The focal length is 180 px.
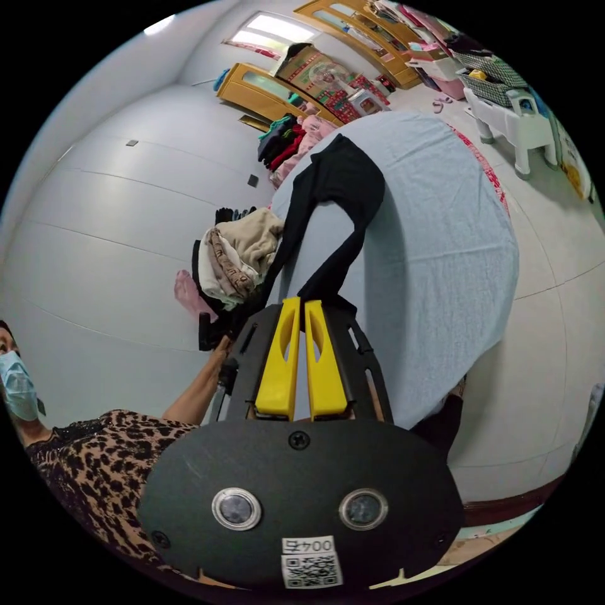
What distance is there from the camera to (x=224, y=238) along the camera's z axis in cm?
104.1

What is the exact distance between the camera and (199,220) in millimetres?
1471

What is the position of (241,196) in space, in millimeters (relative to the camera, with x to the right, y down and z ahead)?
(-727, -1323, 1782)

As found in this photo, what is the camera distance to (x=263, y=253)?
1057 mm

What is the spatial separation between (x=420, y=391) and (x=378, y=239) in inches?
18.36

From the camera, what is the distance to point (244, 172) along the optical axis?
182.7 centimetres

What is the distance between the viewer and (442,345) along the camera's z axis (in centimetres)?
33.3

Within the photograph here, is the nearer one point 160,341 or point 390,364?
point 390,364

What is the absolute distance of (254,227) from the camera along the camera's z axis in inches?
43.57

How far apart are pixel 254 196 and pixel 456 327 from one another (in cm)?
233.1

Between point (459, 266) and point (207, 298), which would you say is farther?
point (207, 298)

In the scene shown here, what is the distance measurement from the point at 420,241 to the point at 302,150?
1.895m

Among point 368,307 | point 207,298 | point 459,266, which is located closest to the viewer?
point 459,266

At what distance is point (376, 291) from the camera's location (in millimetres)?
506

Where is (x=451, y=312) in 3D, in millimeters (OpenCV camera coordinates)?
(349, 8, 330)

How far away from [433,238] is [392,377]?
0.394 m

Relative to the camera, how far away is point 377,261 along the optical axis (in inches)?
20.48

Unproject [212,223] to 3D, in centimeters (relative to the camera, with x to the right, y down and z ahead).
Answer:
(-92.2, -87.2, 154.9)

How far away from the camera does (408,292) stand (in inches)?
16.88

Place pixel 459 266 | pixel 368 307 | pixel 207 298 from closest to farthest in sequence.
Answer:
pixel 459 266, pixel 368 307, pixel 207 298

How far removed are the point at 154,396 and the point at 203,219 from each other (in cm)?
166.4

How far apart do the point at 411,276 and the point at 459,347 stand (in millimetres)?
222

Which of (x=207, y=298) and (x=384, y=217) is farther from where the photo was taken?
(x=207, y=298)
